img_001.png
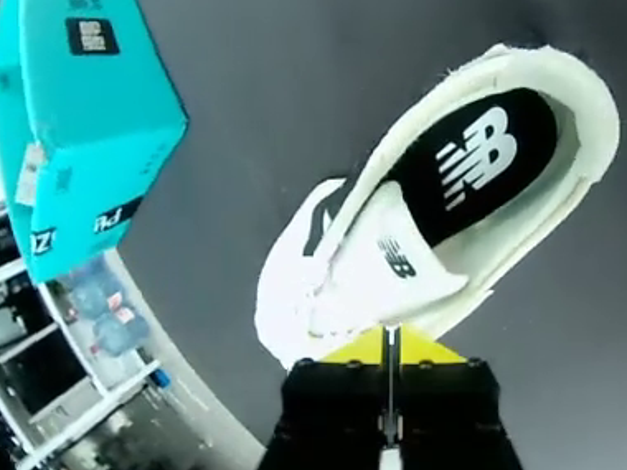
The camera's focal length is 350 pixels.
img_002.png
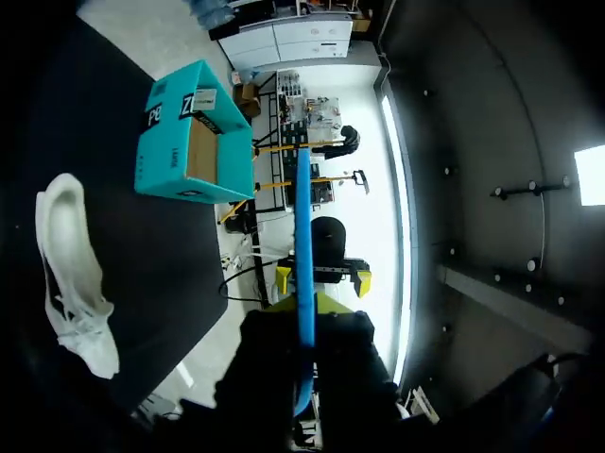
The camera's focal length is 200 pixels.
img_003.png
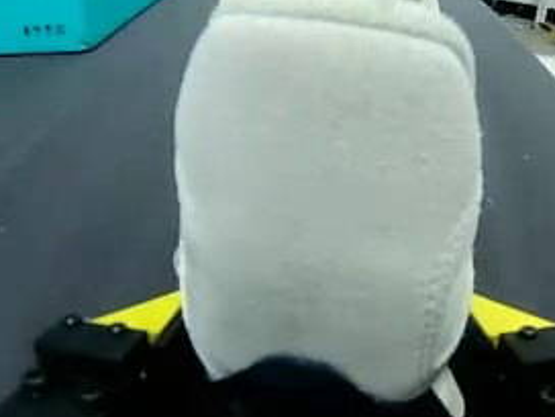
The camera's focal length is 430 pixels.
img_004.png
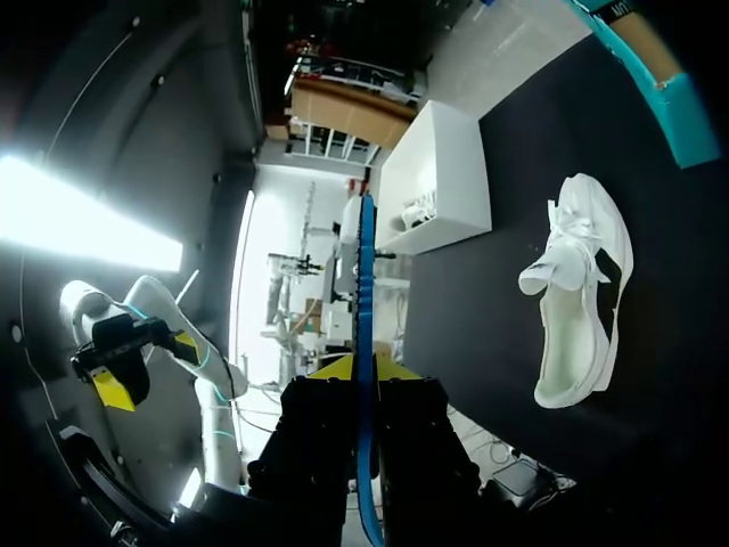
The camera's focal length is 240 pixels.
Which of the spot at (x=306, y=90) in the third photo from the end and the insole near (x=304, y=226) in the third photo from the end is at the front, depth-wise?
insole near (x=304, y=226) in the third photo from the end

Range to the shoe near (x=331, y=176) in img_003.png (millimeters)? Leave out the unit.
57

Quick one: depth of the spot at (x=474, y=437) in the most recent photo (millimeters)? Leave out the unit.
1197

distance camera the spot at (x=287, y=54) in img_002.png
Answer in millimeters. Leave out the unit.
2249

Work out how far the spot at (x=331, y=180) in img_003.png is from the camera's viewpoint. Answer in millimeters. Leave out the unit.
57

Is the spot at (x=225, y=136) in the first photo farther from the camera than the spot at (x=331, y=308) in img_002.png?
Yep.

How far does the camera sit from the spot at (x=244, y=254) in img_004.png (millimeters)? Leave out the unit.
4656

